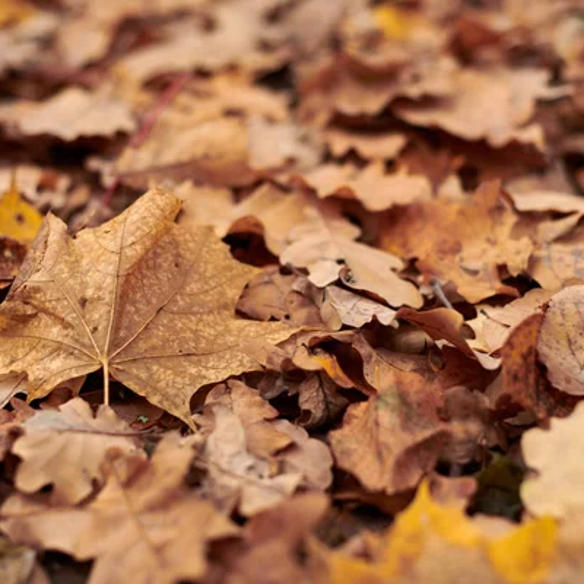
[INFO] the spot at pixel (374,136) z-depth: 0.62 metres
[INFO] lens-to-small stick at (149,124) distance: 0.62 metres
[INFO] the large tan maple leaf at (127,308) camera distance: 0.46 metres
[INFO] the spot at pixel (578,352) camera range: 0.44 metres
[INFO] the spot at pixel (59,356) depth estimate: 0.46 metres
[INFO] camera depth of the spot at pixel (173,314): 0.47 metres
